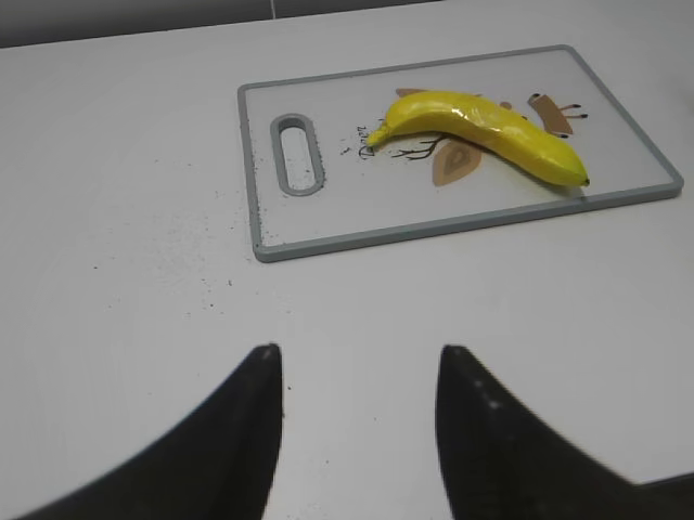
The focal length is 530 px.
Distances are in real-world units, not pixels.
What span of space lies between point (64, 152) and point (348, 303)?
0.322 meters

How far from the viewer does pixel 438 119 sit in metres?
0.464

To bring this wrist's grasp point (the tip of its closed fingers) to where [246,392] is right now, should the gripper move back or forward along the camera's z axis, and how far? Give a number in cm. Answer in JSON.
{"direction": "back", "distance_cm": 2.6}

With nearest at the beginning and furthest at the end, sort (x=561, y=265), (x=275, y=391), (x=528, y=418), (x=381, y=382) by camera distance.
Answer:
(x=528, y=418), (x=275, y=391), (x=381, y=382), (x=561, y=265)

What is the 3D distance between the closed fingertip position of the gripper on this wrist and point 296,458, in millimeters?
227

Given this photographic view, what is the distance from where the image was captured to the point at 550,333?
0.365 metres

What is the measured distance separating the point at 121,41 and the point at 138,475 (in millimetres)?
656

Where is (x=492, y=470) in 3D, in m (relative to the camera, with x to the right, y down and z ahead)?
(0.021, 0.034, 0.080)

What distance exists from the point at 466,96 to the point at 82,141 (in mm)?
364

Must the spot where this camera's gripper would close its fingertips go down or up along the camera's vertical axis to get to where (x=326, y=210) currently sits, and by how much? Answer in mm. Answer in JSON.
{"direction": "up", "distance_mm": 61}

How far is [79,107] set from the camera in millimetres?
548

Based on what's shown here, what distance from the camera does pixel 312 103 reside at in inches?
20.86

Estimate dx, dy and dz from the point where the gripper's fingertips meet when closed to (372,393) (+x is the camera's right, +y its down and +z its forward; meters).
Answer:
(0.013, 0.064, 0.225)

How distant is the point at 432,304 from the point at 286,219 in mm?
139

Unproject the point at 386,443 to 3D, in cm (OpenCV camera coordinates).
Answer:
(2.3, 12.1, 32.5)

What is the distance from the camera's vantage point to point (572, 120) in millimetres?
494

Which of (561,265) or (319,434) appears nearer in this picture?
(319,434)

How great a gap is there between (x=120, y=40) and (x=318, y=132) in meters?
0.297

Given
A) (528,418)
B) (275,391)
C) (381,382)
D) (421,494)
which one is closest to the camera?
(528,418)

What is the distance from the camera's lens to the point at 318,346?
369mm

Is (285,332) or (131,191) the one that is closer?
(285,332)

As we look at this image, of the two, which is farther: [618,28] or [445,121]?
[618,28]

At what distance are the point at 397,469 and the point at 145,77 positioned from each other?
47.6 cm

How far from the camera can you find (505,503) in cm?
7.3

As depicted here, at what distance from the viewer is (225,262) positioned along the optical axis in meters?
0.417

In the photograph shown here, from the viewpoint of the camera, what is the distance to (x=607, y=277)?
0.391m

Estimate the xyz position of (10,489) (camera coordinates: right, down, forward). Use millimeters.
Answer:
(-203, 147, 321)
